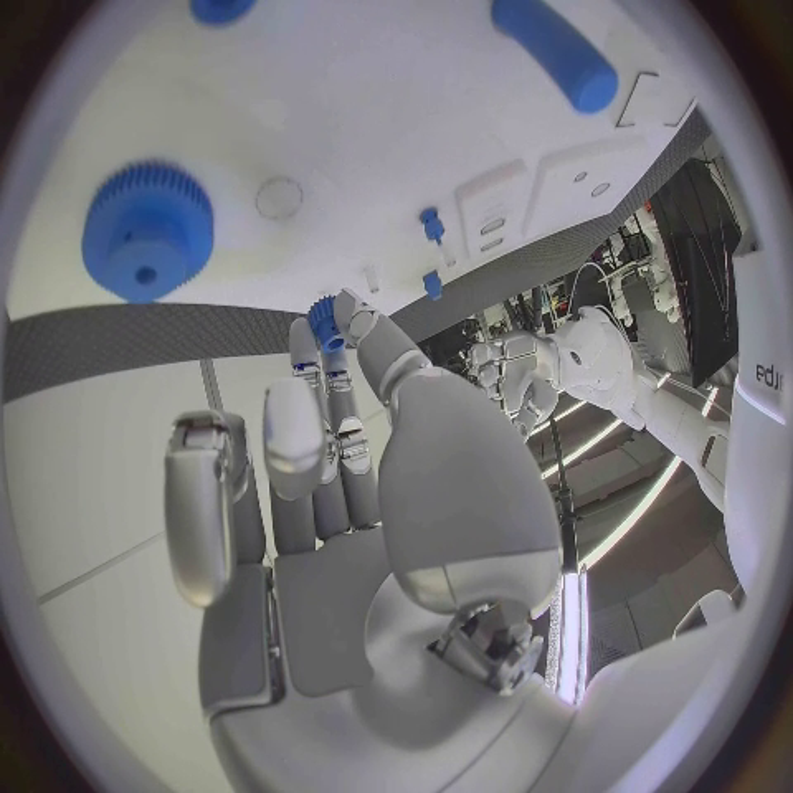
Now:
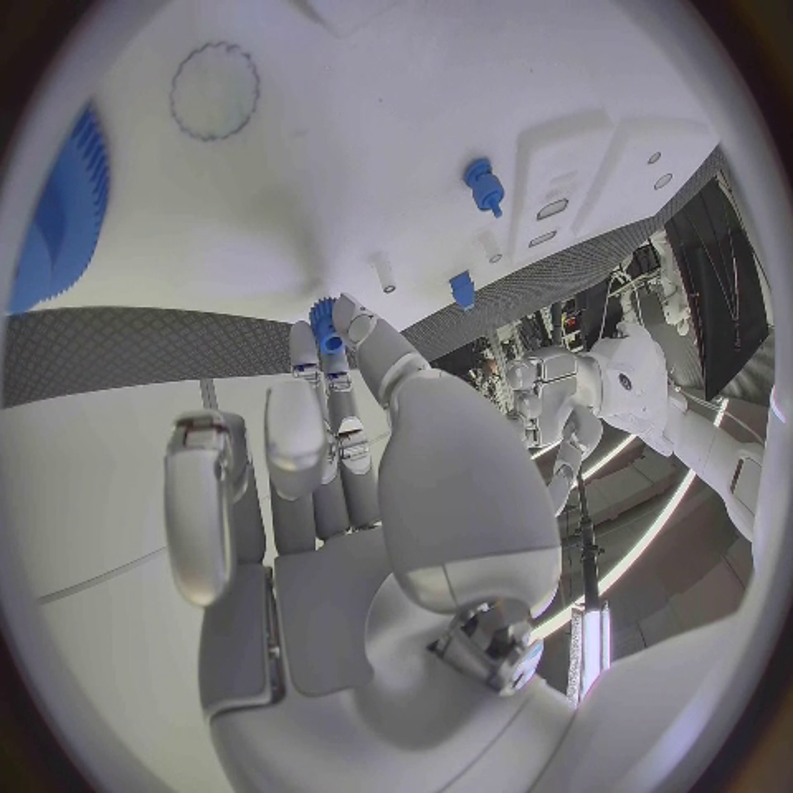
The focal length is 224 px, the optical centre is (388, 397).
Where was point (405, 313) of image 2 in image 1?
[390, 303]
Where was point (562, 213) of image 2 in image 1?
[503, 227]
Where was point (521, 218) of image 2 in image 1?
[467, 236]
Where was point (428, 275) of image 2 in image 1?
[404, 275]
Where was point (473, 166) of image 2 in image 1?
[424, 213]
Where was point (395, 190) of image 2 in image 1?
[376, 232]
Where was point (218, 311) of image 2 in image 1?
[257, 306]
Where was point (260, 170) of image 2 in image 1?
[299, 231]
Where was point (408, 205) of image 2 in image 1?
[385, 238]
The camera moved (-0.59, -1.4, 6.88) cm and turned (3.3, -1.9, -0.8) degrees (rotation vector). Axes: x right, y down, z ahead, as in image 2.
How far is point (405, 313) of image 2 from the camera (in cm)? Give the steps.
Same point in image 1: (390, 303)
Lens distortion: too large to triangulate
Depth ≈ 23.7 cm
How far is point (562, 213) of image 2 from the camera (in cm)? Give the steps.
Same point in image 1: (503, 227)
Lens distortion: too large to triangulate
Depth ≈ 10.9 cm
